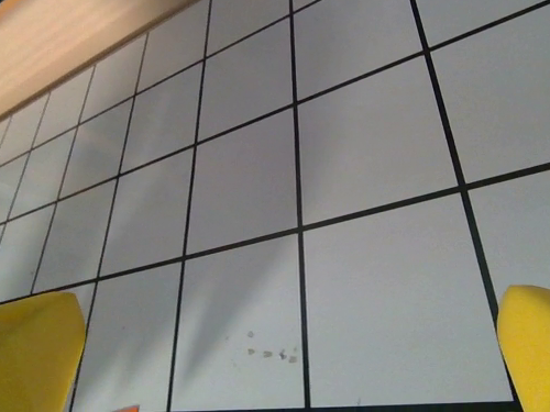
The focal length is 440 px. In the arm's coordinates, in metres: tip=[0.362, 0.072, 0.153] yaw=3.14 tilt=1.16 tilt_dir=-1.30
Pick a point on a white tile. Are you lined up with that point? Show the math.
White tile: at (402, 324)
Spot straight below the gripper: (459, 385)
Offset right in the image ≈ -0.020 m
Offset up in the image ≈ 0.029 m
Image right, in the arm's axes = (cos(yaw), sin(yaw)) = (cos(3.14), sin(3.14)) = (-1.000, 0.002)
Image up, in the arm's axes = (-sin(yaw), cos(yaw)) = (-0.002, -1.000)
Move = offset right × image right + offset up × image up = -0.020 × (-1.000, 0.002) + 0.029 × (-0.002, -1.000) = (0.020, -0.029) m
Goal = tip + move = (0.362, 0.072) + (0.020, -0.029) = (0.382, 0.043) m
Length of the move = √(0.020² + (-0.029)²) = 0.035 m
Lined up (within 0.02 m)? 0.035 ≥ 0.02, so no
